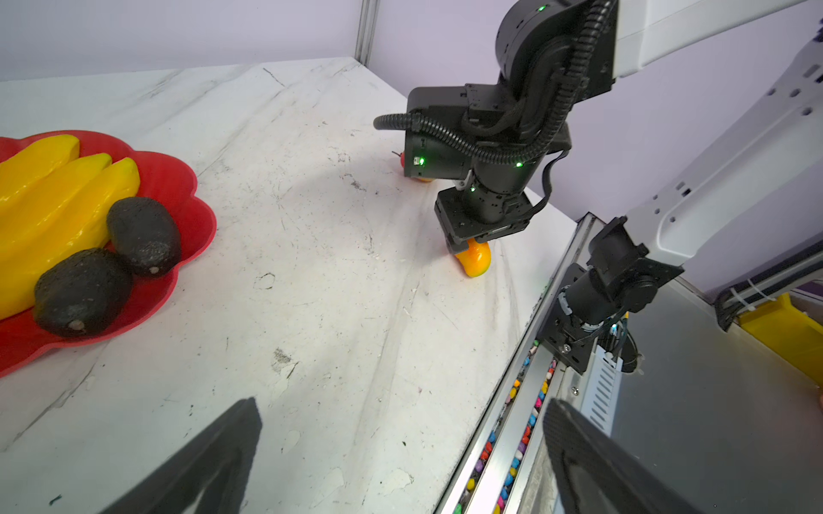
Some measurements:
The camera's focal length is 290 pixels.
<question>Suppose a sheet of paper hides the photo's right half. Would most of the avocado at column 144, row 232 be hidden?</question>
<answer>no</answer>
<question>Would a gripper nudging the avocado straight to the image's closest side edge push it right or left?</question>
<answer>left</answer>
